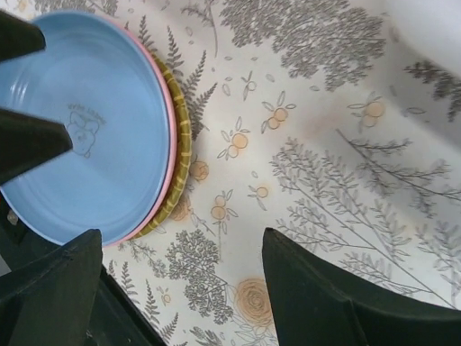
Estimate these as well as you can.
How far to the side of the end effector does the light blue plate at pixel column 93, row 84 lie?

7.9 cm to the left, roughly.

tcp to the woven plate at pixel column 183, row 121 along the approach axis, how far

About 13.4 cm along the axis.

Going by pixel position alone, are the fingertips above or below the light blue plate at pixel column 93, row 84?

The fingertips appear below the light blue plate at pixel column 93, row 84 in the picture.

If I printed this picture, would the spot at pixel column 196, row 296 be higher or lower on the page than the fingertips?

The spot at pixel column 196, row 296 is lower in the picture.

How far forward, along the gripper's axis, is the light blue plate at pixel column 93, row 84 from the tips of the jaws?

Close to 18.6 cm.

